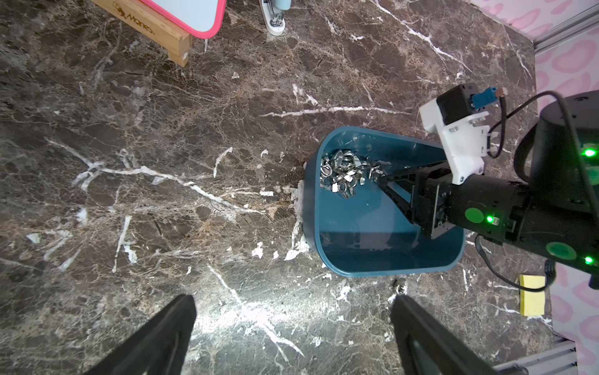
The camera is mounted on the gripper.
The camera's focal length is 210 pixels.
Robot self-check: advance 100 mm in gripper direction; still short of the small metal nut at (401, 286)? Yes
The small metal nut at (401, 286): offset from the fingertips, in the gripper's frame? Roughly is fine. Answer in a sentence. Measured from the fingertips in the gripper's own frame, the small metal nut at (401, 286) lies 173 mm to the right, 194 mm down and 168 mm forward.
